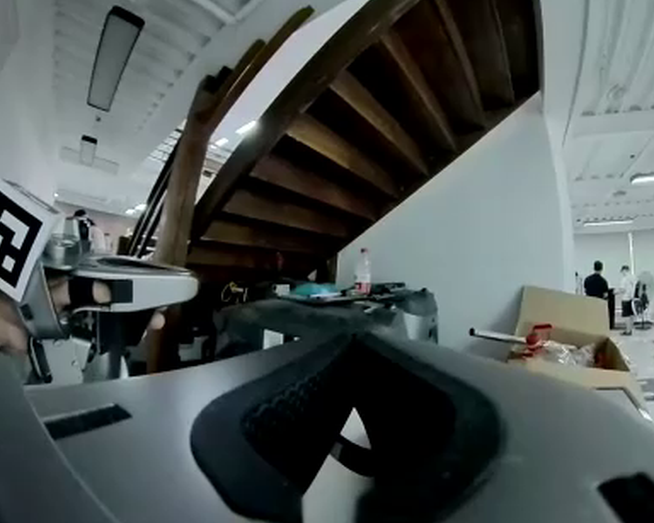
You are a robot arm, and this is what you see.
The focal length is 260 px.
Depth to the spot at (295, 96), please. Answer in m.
0.905 metres.
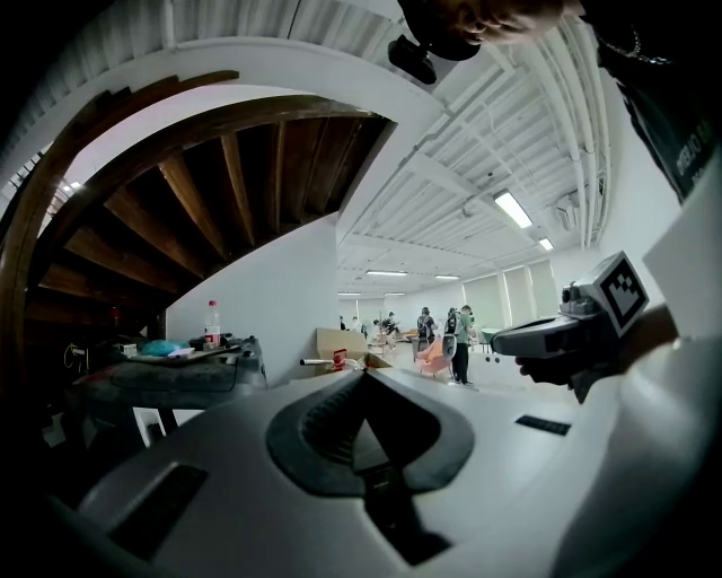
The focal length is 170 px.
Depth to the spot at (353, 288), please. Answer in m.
5.628 metres.
